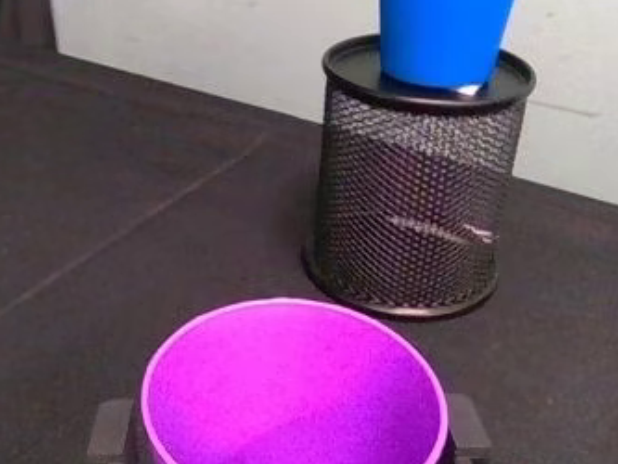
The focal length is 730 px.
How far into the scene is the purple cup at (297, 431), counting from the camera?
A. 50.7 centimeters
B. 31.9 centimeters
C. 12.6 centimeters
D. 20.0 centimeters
D
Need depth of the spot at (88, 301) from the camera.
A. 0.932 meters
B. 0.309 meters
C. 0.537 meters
B
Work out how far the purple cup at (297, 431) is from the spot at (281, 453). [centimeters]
0.9 centimeters
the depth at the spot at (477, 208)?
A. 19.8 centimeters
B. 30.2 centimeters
B
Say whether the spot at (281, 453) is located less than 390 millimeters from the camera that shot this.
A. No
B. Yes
B
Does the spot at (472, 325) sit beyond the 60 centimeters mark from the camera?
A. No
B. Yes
A
